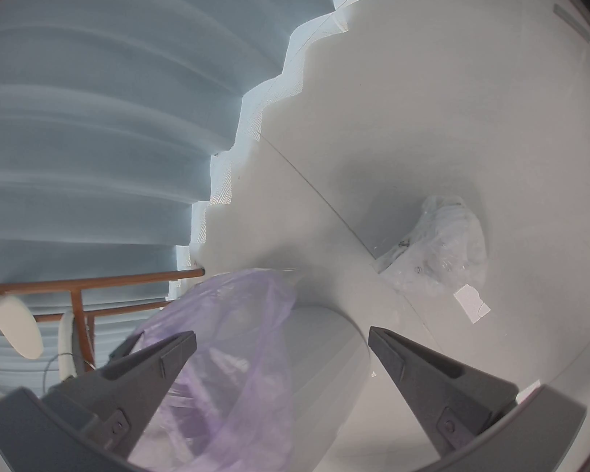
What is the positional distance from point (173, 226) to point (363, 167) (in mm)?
562

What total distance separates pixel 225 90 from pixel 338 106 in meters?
0.271

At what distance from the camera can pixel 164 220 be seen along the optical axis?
0.508m

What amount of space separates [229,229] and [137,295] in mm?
569

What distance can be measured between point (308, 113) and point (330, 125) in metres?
0.062

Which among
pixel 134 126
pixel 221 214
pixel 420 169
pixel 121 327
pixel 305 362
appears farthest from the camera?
pixel 121 327

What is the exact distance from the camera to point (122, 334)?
0.746 meters

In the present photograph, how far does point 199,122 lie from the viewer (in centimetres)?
34.4

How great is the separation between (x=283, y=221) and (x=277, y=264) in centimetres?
8.6

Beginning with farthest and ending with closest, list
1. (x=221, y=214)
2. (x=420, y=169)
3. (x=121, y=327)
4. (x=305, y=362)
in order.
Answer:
(x=121, y=327)
(x=221, y=214)
(x=420, y=169)
(x=305, y=362)

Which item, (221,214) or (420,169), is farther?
(221,214)

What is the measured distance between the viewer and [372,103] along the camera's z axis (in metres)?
0.243

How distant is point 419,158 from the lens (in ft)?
0.675

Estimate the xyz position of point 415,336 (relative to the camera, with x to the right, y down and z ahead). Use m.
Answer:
(0.156, 0.126, 0.200)

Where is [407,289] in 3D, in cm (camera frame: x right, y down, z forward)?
(12.9, 6.0, 19.2)

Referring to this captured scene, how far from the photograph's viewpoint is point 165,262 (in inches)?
24.08

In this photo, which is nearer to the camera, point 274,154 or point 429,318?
point 429,318

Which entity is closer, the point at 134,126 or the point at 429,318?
the point at 429,318

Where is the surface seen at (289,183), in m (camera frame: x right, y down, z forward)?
(-0.010, -0.098, 0.348)

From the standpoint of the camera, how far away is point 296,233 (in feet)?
1.104

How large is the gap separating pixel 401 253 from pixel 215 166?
509 millimetres

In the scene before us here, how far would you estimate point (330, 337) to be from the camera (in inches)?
8.42

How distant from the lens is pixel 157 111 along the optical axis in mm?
282
